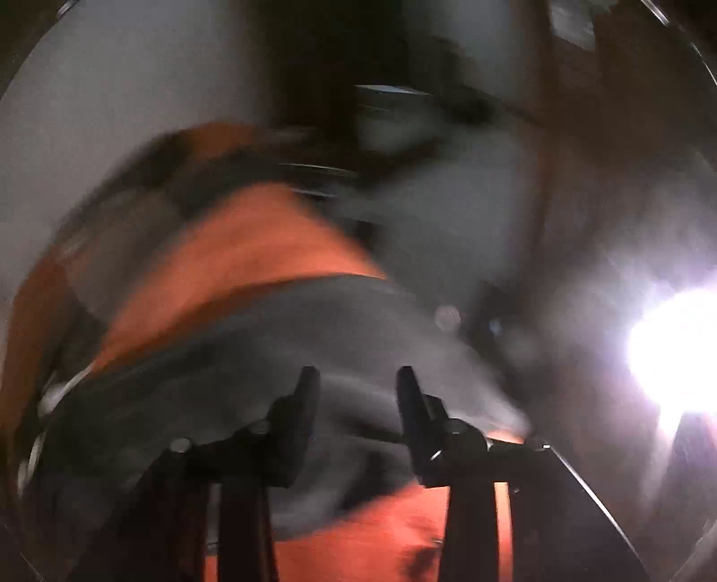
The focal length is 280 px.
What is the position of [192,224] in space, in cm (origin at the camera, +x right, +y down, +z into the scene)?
(-28.3, -13.5, 40.4)

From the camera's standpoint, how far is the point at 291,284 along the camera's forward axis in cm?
29.3

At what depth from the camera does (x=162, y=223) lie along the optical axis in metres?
0.435

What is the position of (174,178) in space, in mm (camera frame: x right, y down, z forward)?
(-467, -319, 545)

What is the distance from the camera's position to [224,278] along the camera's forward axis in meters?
0.318

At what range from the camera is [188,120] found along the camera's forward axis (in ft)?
3.023

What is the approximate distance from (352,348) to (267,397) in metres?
0.090

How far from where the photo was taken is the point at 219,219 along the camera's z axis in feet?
1.298

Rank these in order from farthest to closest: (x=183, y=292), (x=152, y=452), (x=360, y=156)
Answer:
(x=360, y=156), (x=183, y=292), (x=152, y=452)

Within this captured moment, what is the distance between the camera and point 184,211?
0.435 meters

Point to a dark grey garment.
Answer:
(268, 340)

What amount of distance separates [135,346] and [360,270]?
0.324 metres

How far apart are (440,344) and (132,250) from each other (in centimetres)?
57.4

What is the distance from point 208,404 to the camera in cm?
23.0

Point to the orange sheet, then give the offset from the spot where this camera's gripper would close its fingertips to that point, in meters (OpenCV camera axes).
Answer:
(251,241), offset (-0.144, -0.118, 0.222)

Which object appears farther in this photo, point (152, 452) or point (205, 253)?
point (205, 253)

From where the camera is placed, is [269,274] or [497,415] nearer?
[497,415]

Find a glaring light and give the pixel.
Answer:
[676, 353]

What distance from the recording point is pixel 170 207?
462mm

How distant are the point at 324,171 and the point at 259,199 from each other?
0.655 meters
